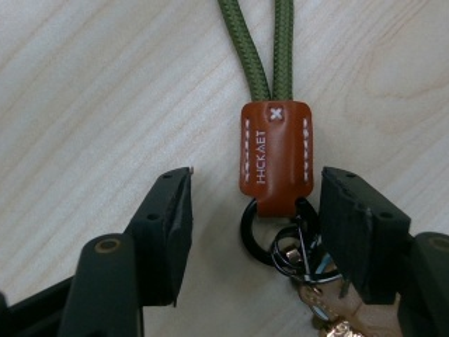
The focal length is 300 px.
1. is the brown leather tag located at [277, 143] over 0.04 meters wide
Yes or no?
No.
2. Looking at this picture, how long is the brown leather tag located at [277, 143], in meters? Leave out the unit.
0.040
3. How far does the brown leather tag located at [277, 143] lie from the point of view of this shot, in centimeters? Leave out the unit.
10.3
